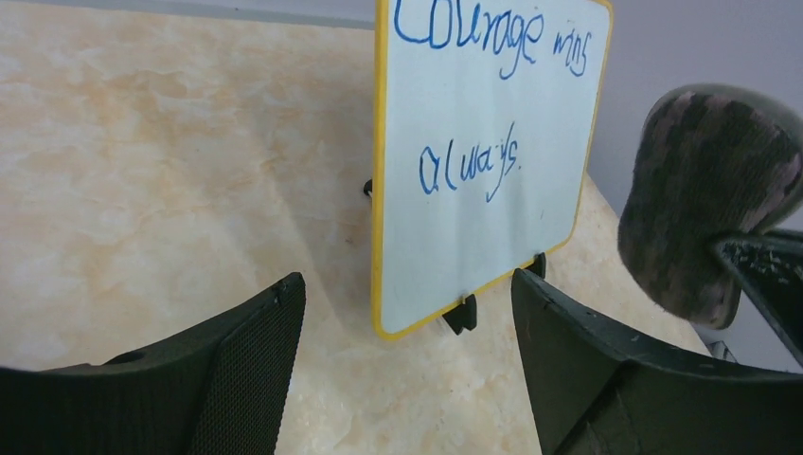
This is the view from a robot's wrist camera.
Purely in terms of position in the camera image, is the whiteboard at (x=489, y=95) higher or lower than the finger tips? higher
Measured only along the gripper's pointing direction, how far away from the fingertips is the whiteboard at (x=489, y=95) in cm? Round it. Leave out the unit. 21
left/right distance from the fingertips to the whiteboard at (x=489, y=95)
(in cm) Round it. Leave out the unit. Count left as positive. -6
